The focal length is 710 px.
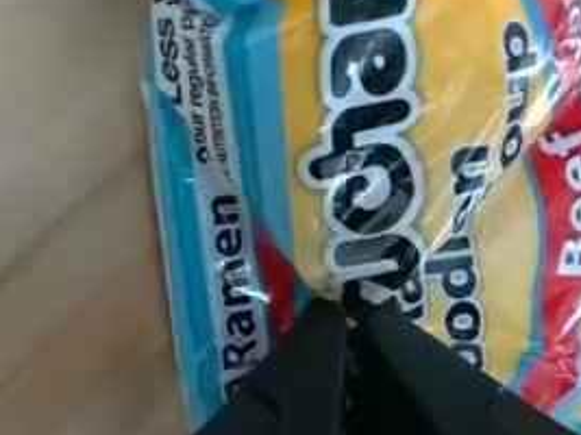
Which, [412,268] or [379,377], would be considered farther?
[412,268]

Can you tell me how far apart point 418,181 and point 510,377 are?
1.76 inches

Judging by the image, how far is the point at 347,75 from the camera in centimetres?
9.6

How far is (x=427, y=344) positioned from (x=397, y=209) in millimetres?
23

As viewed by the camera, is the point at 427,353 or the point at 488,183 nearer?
the point at 427,353

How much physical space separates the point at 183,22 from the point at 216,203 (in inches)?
1.01

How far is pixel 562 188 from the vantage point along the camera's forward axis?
4.97 inches

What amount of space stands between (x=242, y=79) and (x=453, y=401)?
0.161 ft

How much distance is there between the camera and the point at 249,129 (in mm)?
96

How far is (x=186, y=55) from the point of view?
0.096 m

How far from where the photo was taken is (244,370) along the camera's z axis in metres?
0.106

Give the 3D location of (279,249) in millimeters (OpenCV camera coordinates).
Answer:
(-2, 5, 102)

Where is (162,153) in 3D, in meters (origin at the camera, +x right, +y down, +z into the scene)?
(-0.019, -0.009, 0.102)

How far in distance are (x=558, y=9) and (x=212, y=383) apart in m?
0.080

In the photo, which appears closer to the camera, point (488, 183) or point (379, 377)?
point (379, 377)

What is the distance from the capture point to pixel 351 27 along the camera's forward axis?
0.095 metres

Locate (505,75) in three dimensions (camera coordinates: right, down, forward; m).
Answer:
(0.033, -0.022, 0.107)

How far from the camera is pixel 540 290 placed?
0.127m

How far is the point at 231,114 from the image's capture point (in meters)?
0.096

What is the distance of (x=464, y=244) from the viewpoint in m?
0.116
